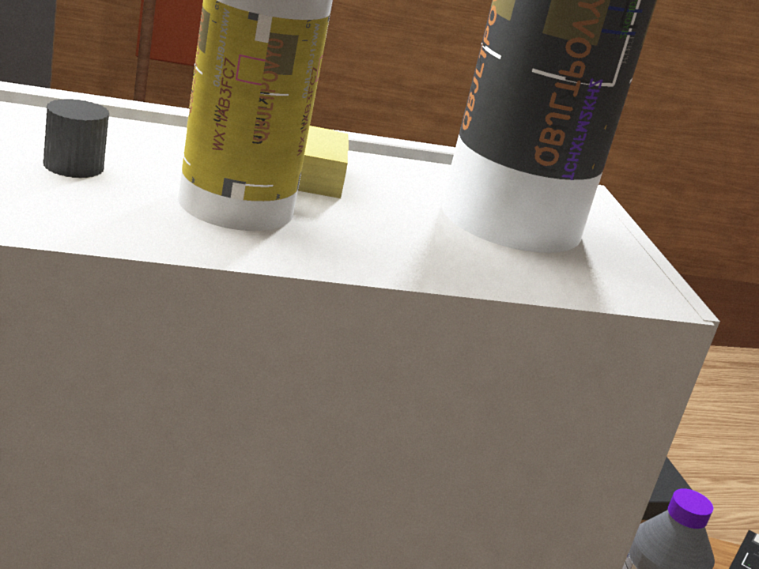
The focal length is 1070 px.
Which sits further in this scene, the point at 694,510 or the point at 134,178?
the point at 694,510

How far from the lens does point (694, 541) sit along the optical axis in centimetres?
78.5

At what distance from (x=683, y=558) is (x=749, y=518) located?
298 millimetres

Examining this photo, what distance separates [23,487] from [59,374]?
6.4 cm

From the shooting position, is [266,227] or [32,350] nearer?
[32,350]

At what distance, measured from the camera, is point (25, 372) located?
0.459m

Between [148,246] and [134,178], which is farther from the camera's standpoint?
[134,178]

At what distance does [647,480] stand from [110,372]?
27.1cm

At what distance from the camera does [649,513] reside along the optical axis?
1003 millimetres

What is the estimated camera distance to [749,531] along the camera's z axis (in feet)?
2.904

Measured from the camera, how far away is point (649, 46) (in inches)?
132.64

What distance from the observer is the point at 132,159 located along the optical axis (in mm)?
538

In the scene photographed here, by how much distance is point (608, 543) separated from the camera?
21.98 inches

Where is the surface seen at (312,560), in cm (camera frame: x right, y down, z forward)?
(-3.3, 13.8, 53.4)

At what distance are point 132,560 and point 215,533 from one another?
1.67 inches

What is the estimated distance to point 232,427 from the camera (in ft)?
1.603

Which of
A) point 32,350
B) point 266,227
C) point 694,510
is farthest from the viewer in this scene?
point 694,510

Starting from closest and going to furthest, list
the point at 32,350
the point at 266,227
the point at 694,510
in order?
the point at 32,350
the point at 266,227
the point at 694,510

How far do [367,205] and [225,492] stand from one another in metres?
0.159

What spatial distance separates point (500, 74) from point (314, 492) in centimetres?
21.9

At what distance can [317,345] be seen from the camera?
47.5cm

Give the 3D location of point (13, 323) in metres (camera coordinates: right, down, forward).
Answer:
(-0.153, 0.016, 0.448)

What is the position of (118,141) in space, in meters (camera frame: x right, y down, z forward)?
(-0.135, -0.075, 0.556)
